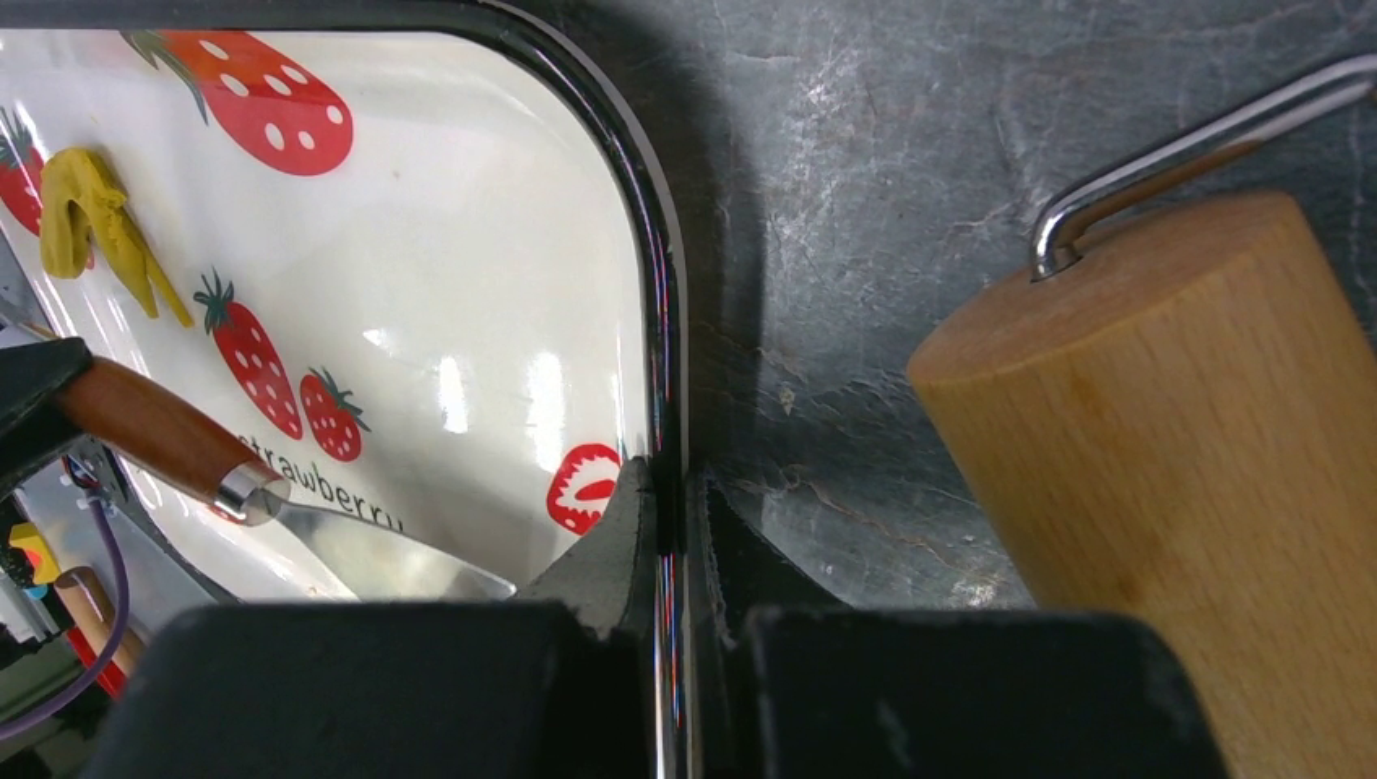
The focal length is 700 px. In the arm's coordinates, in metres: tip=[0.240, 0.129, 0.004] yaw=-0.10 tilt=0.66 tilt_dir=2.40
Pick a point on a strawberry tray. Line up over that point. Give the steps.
Strawberry tray: pixel (398, 202)
Going straight down, the gripper lands at: (687, 465)
Gap right in the image ≈ -0.079 m
Gap up in the image ≈ 0.047 m
Image right, in the arm's axes = (cos(yaw), sin(yaw)) = (cos(-0.10), sin(-0.10)) = (0.995, -0.100)
Image up, in the arm's axes = (-sin(yaw), cos(yaw)) = (0.100, 0.995)
Move = gap right × image right + gap up × image up = -0.079 × (0.995, -0.100) + 0.047 × (0.100, 0.995) = (-0.074, 0.055) m
Target = tip + move = (0.240, 0.129) + (-0.074, 0.055) = (0.166, 0.184) m
Length of the move = √((-0.074)² + 0.055²) = 0.092 m
Lined up to begin with (within 0.02 m)? 0.092 ≥ 0.02, so no
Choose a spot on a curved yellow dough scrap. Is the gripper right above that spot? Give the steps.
Curved yellow dough scrap: pixel (83, 195)
Going straight down, the gripper lands at: (687, 465)
Gap right in the image ≈ -0.246 m
Gap up in the image ≈ 0.030 m
Image right, in the arm's axes = (cos(yaw), sin(yaw)) = (cos(-0.10), sin(-0.10)) = (0.995, -0.100)
Image up, in the arm's axes = (-sin(yaw), cos(yaw)) = (0.100, 0.995)
Move = gap right × image right + gap up × image up = -0.246 × (0.995, -0.100) + 0.030 × (0.100, 0.995) = (-0.242, 0.054) m
Target = tip + move = (0.240, 0.129) + (-0.242, 0.054) = (-0.002, 0.183) m
Length of the move = √((-0.242)² + 0.054²) = 0.248 m
Lined up (within 0.02 m)? 0.248 ≥ 0.02, so no
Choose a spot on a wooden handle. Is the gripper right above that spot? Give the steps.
Wooden handle: pixel (112, 401)
Going straight down, the gripper lands at: (687, 465)
Gap right in the image ≈ -0.200 m
Gap up in the image ≈ -0.026 m (as if seen from straight overhead; perspective puts the point's pixel above the landing spot)
Image right, in the arm's axes = (cos(yaw), sin(yaw)) = (cos(-0.10), sin(-0.10)) = (0.995, -0.100)
Image up, in the arm's axes = (-sin(yaw), cos(yaw)) = (0.100, 0.995)
Move = gap right × image right + gap up × image up = -0.200 × (0.995, -0.100) + (-0.026) × (0.100, 0.995) = (-0.202, -0.006) m
Target = tip + move = (0.240, 0.129) + (-0.202, -0.006) = (0.038, 0.123) m
Length of the move = √((-0.202)² + (-0.006)²) = 0.202 m
Lined up (within 0.02 m)? 0.202 ≥ 0.02, so no
